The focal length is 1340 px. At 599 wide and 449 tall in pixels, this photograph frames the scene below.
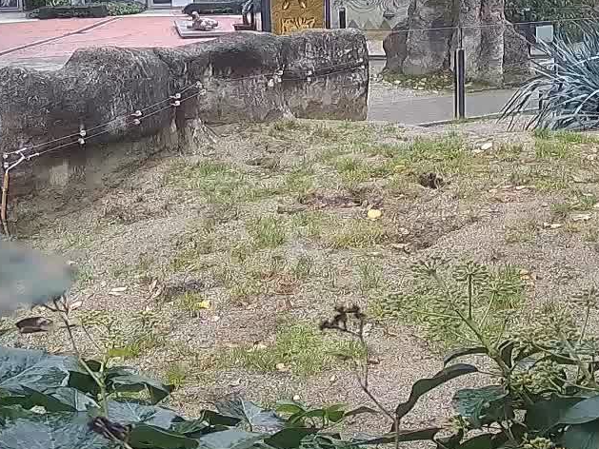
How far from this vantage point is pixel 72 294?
409 cm

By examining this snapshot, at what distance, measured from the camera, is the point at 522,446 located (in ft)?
4.01

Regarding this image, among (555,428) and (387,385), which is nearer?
(555,428)

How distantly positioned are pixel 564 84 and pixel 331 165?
255 centimetres

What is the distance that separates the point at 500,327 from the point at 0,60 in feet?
41.8

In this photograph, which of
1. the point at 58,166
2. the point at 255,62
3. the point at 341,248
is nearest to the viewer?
the point at 341,248

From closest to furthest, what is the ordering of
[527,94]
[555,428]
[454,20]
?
[555,428] < [527,94] < [454,20]

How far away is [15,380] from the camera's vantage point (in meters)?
1.29

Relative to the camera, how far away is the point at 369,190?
216 inches

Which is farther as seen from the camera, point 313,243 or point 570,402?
point 313,243

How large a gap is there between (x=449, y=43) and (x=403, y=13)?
16.8 ft

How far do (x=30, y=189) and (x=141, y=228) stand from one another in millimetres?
719

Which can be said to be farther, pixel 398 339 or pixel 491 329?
pixel 398 339

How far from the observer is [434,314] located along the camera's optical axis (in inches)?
65.8

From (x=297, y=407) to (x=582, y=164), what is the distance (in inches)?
184

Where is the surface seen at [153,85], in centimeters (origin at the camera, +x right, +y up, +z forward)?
(-70, 67, 647)

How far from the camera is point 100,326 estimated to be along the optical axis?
3721mm

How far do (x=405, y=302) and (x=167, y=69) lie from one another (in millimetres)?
4755

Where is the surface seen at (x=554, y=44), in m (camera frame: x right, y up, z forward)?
(1.65, 1.16, 8.51)

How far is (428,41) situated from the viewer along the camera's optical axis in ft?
42.5

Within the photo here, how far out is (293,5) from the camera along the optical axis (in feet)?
40.9

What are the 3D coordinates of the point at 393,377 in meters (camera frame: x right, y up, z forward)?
(0.23, -0.37, 3.27)

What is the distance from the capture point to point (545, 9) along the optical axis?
1581cm
